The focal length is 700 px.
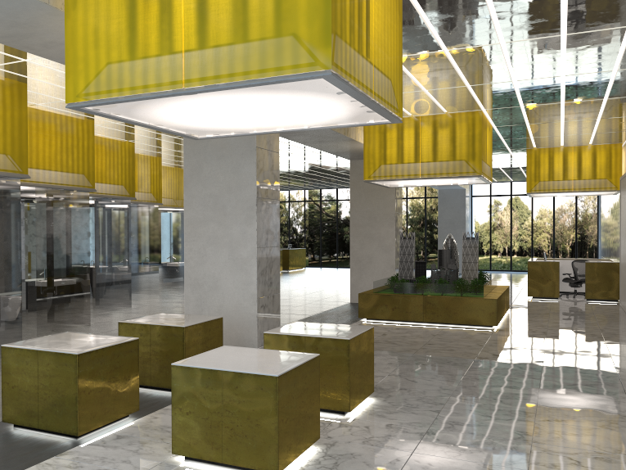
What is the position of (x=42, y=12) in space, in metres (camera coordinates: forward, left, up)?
(7.99, 3.19, 2.72)

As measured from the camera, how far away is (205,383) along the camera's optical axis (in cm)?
782

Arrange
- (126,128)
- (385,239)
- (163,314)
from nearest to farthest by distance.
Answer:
(163,314) → (126,128) → (385,239)

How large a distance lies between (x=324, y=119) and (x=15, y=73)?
7.12 meters

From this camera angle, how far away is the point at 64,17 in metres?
8.25

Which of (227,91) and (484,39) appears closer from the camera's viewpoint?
(227,91)

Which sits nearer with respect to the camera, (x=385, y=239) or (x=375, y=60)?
(x=375, y=60)

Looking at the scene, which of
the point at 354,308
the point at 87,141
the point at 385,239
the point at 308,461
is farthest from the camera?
the point at 385,239

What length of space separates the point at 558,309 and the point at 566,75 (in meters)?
12.3

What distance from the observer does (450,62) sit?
14.7 meters

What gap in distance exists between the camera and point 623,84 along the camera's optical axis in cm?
1802

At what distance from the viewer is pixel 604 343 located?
1904 centimetres

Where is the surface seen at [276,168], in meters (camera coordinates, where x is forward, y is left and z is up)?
(15.26, 0.76, 1.42)

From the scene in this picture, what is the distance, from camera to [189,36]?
7.20 meters

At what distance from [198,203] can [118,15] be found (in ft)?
23.8

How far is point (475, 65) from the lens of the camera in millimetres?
15029

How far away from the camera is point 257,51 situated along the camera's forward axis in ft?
23.0

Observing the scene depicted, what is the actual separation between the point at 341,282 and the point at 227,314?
958 inches

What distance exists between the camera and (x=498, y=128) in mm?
24402

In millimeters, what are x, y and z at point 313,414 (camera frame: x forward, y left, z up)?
(8757, 19, -2175)

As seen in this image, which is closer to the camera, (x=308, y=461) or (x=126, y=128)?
(x=308, y=461)

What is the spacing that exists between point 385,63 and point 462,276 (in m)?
15.3

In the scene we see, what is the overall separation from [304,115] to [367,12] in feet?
5.13
